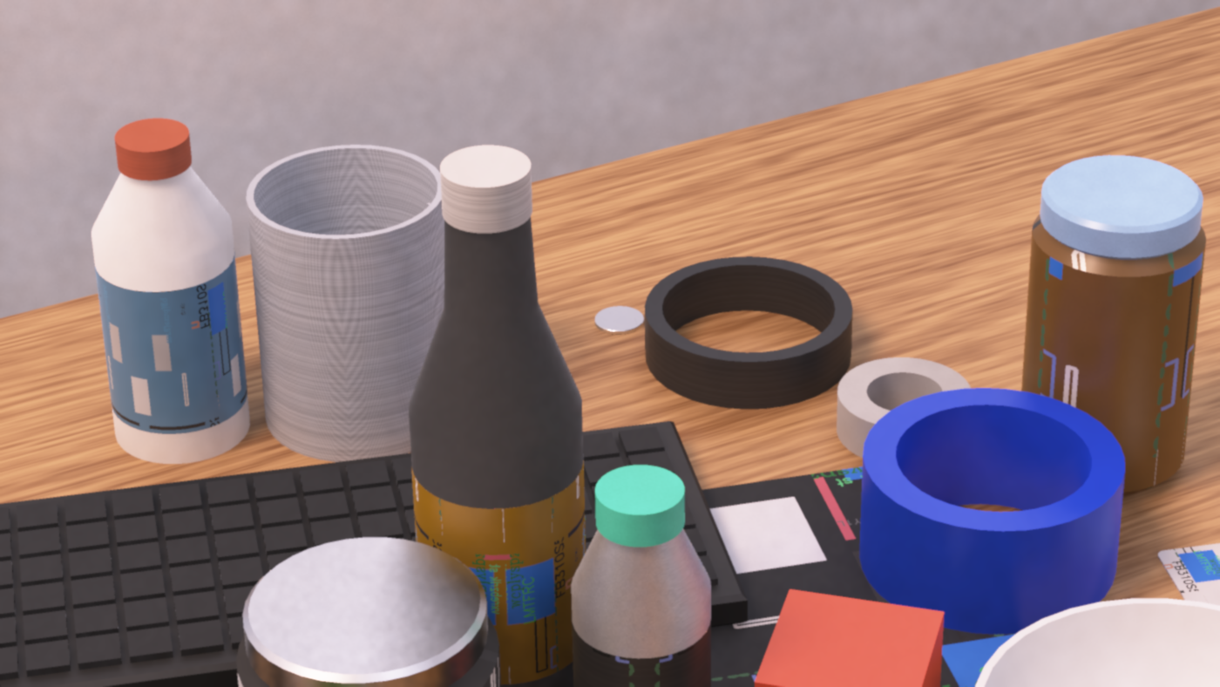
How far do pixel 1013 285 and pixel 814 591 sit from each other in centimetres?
26.1

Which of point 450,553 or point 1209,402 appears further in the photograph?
point 1209,402

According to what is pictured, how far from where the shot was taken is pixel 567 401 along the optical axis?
3.344 ft

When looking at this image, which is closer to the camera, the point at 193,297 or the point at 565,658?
the point at 565,658

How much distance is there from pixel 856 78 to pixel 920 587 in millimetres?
593

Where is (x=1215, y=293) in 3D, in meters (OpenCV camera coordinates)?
(0.276, -0.023, 1.365)

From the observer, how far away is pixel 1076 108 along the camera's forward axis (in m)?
1.527

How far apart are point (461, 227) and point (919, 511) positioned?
246 mm

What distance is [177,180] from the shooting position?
120.9 cm

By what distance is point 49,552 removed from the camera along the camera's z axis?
1.172 metres

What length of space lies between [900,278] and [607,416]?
178mm

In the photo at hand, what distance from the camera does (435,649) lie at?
0.975 meters

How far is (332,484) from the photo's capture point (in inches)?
47.61

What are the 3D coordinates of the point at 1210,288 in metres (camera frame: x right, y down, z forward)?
(0.275, -0.025, 1.369)

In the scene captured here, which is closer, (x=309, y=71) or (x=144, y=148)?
(x=144, y=148)

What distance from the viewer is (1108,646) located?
1.091m

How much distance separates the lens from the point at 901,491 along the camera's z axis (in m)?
1.143
